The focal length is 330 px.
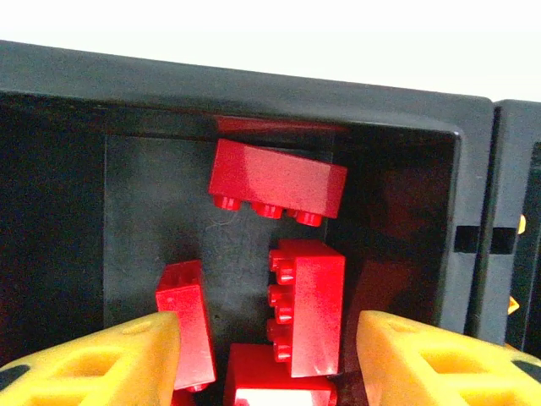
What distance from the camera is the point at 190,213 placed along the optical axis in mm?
144

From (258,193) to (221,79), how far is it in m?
0.054

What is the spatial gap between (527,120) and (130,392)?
10.8 centimetres

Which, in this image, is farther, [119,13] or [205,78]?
[119,13]

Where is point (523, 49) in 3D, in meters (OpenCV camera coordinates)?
(0.128, -0.077, 0.164)

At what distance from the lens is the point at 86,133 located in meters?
0.118

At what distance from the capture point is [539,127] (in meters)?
0.082

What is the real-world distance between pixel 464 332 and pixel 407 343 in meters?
0.029

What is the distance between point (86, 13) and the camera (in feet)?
0.426

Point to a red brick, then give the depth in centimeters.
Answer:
(312,307), 12.3 centimeters

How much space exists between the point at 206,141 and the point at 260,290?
0.071 m

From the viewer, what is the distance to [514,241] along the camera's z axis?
0.275 ft

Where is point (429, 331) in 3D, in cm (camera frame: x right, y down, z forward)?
(3.7, 2.9, 7.5)

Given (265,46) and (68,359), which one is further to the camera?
(265,46)

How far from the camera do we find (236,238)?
0.148 m

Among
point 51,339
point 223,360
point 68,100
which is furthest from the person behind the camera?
point 223,360

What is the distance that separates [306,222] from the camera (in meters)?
0.122

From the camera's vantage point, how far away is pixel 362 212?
0.121m
